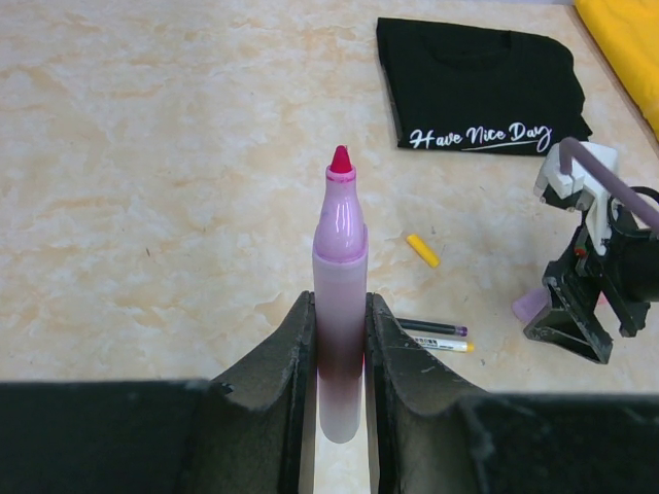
between point <323, 407> and point <317, 155> which is further from camera
Use a full sentence.

Of point <323, 407> and point <317, 155>, the one farther from the camera is point <317, 155>.

I need to know if point <582, 135> is closer than 1 meter to the camera. Return a boolean.

true

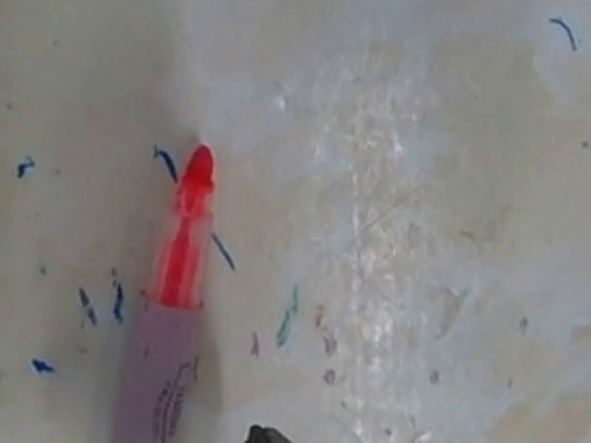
I need to know if point <149, 235> is closer than 0.25 meters to the camera. Return a boolean.

true

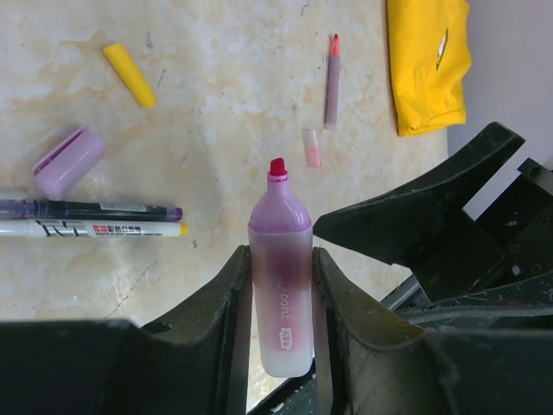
I need to know if point <76, 105> is closer than 0.29 meters to the camera. Return a boolean.

true

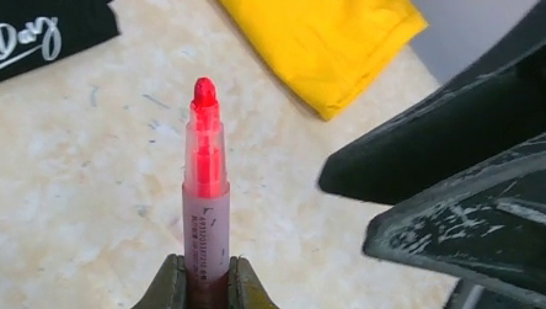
I need to know if point <250, 170> is closer than 0.98 meters to the camera. Return a boolean.

true

